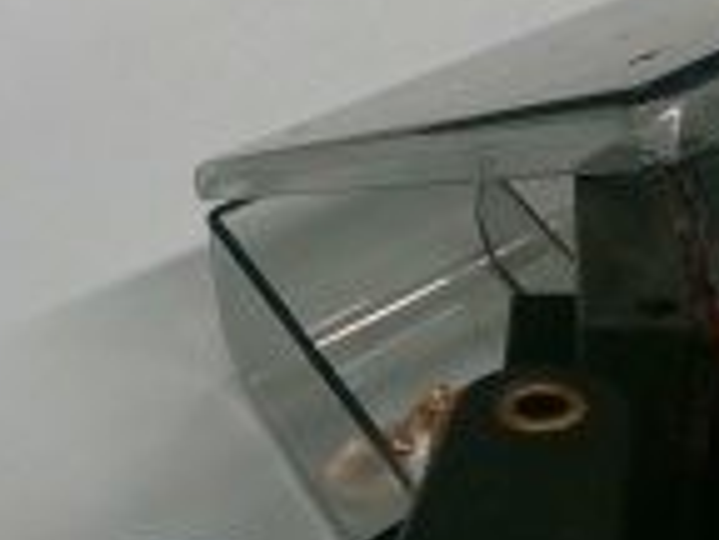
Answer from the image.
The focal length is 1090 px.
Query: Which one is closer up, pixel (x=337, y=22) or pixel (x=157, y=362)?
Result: pixel (x=157, y=362)
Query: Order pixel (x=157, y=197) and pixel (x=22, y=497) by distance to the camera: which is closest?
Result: pixel (x=22, y=497)
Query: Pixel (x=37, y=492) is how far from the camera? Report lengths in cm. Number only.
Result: 21.1
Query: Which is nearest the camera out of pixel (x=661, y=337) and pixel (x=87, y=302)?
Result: pixel (x=661, y=337)
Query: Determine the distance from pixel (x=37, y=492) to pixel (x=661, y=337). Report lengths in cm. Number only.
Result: 15.9
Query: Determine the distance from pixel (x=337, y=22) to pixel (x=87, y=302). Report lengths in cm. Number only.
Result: 10.3
